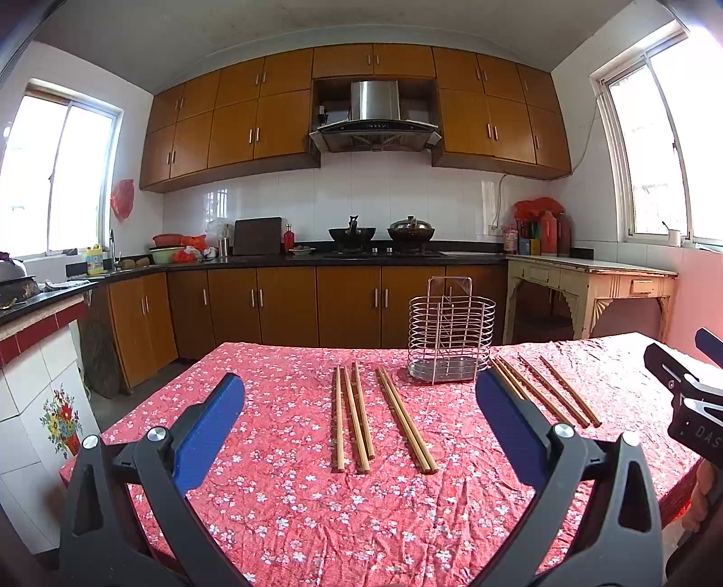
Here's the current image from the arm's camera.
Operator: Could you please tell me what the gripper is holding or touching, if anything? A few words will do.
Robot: Nothing, as far as visible
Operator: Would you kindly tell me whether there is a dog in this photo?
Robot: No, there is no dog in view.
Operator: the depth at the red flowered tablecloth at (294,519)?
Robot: 18 cm
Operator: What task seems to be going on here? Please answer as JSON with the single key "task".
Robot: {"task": "sorting chopsticks, possibly into the wire basket"}
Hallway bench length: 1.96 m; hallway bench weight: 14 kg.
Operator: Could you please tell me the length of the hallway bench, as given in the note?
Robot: 1.96 m
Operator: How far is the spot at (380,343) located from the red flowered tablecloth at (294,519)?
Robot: 152 cm
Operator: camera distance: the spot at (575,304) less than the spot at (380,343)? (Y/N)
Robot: Y
